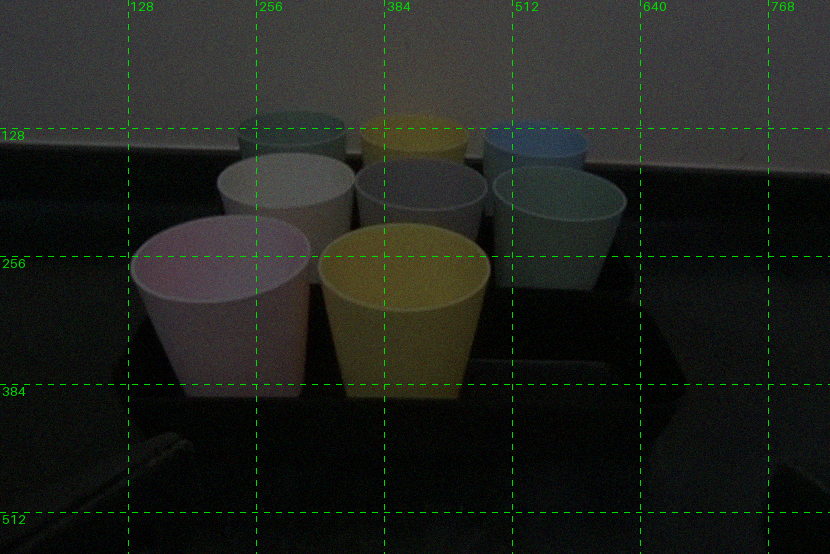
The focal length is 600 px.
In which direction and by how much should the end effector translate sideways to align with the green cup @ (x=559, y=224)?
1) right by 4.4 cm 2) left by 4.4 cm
1
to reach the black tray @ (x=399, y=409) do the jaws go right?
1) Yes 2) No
2
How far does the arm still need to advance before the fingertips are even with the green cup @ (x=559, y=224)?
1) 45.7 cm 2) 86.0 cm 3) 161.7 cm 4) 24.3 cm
4
